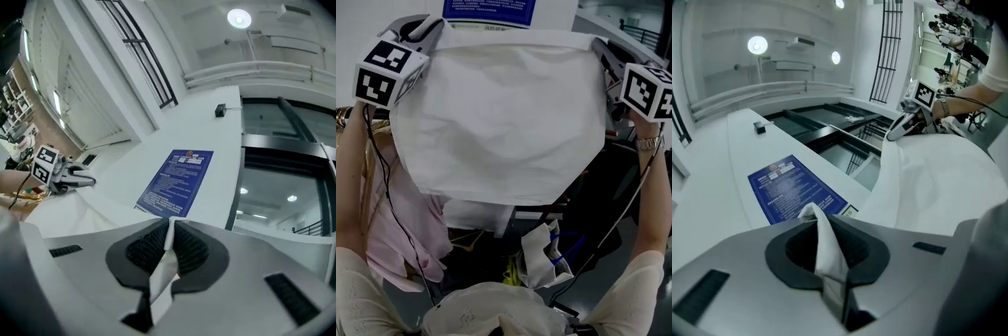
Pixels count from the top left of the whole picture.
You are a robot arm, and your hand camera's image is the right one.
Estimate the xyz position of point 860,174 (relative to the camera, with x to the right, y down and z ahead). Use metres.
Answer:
(0.235, 0.078, 1.132)

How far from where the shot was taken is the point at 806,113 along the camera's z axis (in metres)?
2.831

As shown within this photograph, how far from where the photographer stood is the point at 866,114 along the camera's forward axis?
363.3 cm

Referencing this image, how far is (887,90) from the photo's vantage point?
12.681ft

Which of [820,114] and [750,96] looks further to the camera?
[820,114]

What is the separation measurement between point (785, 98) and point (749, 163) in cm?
296.9

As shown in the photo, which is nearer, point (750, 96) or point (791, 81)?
point (750, 96)

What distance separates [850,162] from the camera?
52.50 inches

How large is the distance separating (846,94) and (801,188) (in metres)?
5.964

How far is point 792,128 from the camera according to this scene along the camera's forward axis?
193.3 centimetres

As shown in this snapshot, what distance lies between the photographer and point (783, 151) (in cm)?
60.0

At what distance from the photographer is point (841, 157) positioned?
4.514 feet

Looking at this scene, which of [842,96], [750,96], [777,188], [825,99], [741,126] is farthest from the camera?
[842,96]

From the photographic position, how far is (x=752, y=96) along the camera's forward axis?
5.162ft

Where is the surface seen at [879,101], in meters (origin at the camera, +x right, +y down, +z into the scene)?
(2.069, -3.323, 4.410)

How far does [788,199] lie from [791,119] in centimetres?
257.8

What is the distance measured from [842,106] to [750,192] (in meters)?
4.725

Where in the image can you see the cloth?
(827, 257)
